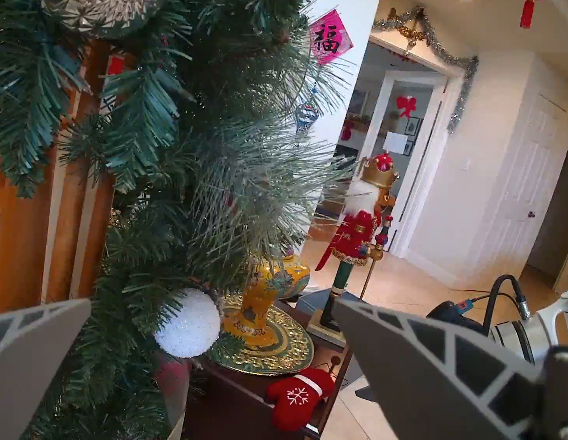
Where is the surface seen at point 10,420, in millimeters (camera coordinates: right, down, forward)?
(-56, 43, 66)

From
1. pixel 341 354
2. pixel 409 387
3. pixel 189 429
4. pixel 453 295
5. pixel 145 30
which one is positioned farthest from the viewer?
pixel 453 295

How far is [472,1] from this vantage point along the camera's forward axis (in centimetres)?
287.7

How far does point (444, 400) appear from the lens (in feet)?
0.241

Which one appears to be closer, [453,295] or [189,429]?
[189,429]

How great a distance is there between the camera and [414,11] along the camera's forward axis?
333.9 cm

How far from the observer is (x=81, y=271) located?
259 mm

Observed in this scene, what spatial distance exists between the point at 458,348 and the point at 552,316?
46.4cm

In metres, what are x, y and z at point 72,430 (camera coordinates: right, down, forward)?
(-0.196, 0.206, 0.322)

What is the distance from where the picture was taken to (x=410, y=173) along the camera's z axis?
4298 mm

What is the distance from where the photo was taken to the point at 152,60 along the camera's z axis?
22.7 cm

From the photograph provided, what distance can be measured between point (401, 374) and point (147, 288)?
0.849 ft

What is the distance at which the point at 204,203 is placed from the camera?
0.293 metres

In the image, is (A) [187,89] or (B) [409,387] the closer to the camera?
(B) [409,387]

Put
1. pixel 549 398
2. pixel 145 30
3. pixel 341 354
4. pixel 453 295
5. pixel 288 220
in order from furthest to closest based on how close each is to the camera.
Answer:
pixel 453 295 → pixel 341 354 → pixel 288 220 → pixel 145 30 → pixel 549 398

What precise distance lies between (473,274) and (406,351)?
4.355m

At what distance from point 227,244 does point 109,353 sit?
0.130m

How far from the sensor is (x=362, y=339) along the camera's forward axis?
9.8cm

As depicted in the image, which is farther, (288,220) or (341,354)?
(341,354)

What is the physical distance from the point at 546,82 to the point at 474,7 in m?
1.258

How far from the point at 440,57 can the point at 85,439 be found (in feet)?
13.859

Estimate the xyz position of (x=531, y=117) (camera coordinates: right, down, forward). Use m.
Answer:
(2.394, -0.956, 3.628)

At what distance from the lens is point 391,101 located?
14.792ft
